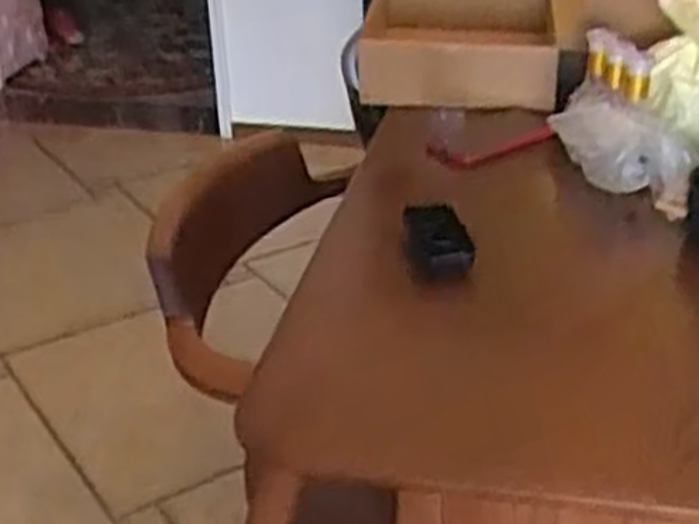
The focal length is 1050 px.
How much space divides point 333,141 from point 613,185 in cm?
140.4

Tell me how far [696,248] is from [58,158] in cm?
176.8

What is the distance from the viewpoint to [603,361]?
1.024 meters

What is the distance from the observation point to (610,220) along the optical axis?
109.6 cm

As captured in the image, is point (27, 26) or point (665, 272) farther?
point (27, 26)

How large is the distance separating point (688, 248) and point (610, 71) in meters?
0.221

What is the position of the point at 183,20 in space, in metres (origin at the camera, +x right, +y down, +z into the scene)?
(-0.387, -0.567, 2.511)

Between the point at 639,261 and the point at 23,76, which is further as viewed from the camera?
the point at 23,76

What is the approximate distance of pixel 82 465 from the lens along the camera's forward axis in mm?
1804

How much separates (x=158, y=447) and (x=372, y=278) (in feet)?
3.273

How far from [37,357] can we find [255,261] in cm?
47.0

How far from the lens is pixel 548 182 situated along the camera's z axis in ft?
3.810

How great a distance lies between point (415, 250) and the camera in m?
0.924

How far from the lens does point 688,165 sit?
1.070 m

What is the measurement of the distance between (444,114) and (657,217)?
0.340 meters

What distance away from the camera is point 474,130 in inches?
50.79

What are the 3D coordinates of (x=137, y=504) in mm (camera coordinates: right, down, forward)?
(-333, 383, 1681)

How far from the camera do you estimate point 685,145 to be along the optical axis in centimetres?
107.1

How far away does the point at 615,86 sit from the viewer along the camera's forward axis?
112.1 centimetres

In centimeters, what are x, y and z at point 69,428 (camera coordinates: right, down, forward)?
(-48.0, 28.8, 184.7)

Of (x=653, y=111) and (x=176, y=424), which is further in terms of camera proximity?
(x=176, y=424)

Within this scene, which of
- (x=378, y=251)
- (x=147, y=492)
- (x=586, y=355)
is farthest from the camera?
(x=147, y=492)

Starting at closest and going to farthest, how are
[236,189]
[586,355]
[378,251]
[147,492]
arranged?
1. [378,251]
2. [586,355]
3. [236,189]
4. [147,492]
